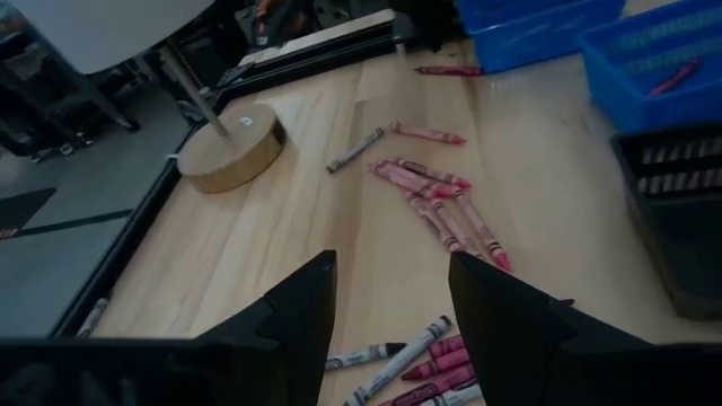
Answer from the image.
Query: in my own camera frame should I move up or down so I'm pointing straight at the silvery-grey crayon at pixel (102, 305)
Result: Down, as the camera sees it.
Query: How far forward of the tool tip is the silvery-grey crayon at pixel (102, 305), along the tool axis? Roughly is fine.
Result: 21 centimetres or so.
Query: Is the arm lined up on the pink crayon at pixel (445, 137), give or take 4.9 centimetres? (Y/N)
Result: N
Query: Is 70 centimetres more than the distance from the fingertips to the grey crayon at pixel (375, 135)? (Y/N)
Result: Y
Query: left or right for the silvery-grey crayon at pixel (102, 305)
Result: Left, that's it.
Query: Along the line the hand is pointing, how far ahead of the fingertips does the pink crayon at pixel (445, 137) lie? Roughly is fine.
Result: That'd be 26 centimetres.
